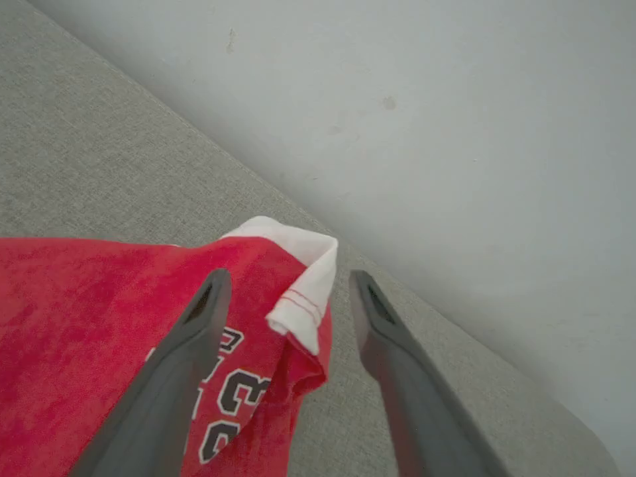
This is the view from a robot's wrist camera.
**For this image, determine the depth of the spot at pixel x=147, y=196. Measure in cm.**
About 18.9 cm

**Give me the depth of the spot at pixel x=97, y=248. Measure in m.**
About 0.157 m

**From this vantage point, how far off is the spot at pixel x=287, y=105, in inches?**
About 10.5 in

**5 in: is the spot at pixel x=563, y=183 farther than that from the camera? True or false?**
True

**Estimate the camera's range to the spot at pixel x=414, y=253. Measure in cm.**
About 34.7 cm

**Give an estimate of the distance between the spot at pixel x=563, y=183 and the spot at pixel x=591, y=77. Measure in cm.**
About 7.3 cm

